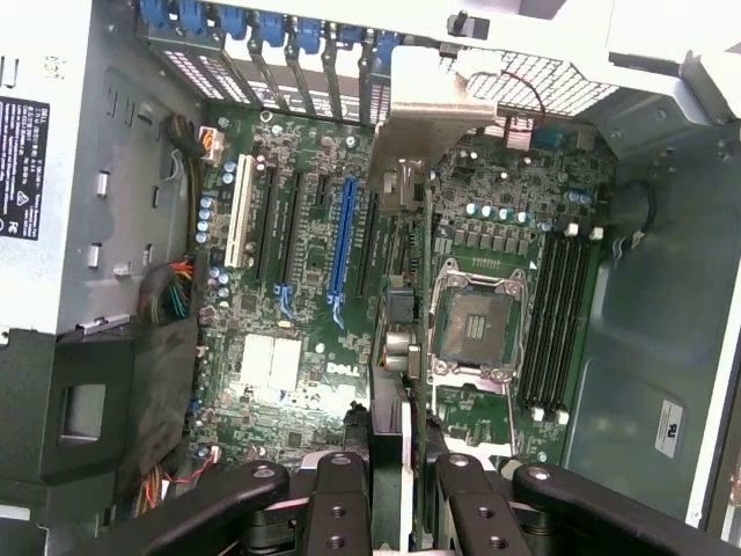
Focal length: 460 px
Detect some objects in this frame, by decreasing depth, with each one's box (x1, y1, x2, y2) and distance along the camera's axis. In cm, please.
- black RAM slot: [542, 239, 581, 410]; 36.9 cm
- black RAM slot: [519, 234, 556, 405]; 36.9 cm
- black RAM slot: [535, 239, 567, 405]; 36.5 cm
- black RAM slot: [552, 243, 593, 410]; 36.4 cm
- green motherboard: [195, 107, 614, 468]; 36.2 cm
- black RAM slot: [256, 167, 277, 281]; 35.7 cm
- black RAM slot: [278, 173, 303, 285]; 35.4 cm
- blue expansion slot: [327, 177, 357, 330]; 35.3 cm
- black RAM slot: [355, 192, 379, 298]; 35.3 cm
- black RAM slot: [315, 175, 330, 206]; 35.3 cm
- white PCI slot: [225, 155, 255, 268]; 34.4 cm
- multicolored wire bundle: [133, 464, 164, 517]; 31.4 cm
- multicolored wire bundle: [139, 258, 193, 324]; 30.8 cm
- silver metal bracket: [78, 314, 131, 336]; 25.0 cm

